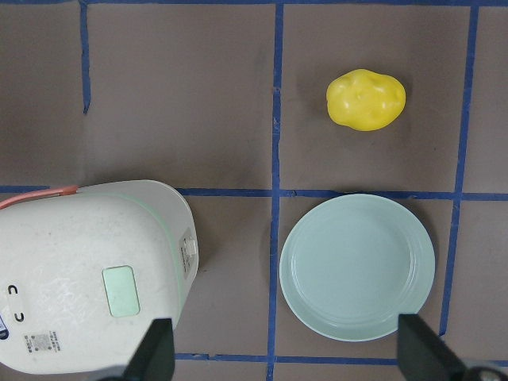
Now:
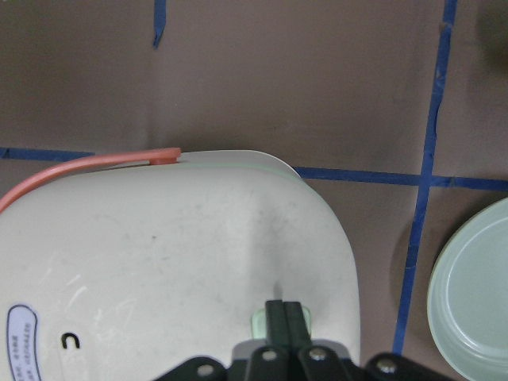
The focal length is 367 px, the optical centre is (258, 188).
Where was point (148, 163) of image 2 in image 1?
[58, 194]
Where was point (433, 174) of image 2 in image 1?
[280, 188]
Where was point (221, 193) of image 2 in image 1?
[83, 209]
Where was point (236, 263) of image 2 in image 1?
[91, 244]
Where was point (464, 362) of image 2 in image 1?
[316, 320]
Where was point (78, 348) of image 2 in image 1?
[16, 293]
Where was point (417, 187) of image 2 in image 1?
[270, 198]
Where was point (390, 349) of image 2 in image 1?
[267, 315]
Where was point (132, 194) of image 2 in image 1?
[40, 212]
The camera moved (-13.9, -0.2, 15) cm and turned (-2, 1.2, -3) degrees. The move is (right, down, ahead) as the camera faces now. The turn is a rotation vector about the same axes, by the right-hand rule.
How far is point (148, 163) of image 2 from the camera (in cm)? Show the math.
Same point in image 1: (58, 194)
Lens distortion: small
With the camera's turn undone = (58, 194) rotated by (2, -1.2, 3) degrees = (48, 170)
Disparity in x = 48 - 148 = -100 px
Pixels from centre = 48 - 258 = -210 px
Depth = (focal length * move right - pixels from centre * move ahead) / disparity = (367 * (-13.9) - (-210) * 15) / (-100) = (-5101.3 - (-3150)) / (-100) = -1951.3 / (-100) = 19.5 cm
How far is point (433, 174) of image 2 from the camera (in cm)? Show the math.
Same point in image 1: (280, 188)
Lens distortion: small
With the camera's turn undone = (280, 188) rotated by (2, -1.2, 3) degrees = (273, 176)
Disparity in x = 273 - 433 = -160 px
Pixels from centre = 273 - 258 = 15 px
Depth = (focal length * move right - pixels from centre * move ahead) / disparity = (367 * (-13.9) - 15 * 15) / (-160) = (-5101.3 - 225) / (-160) = -5326.3 / (-160) = 33.3 cm
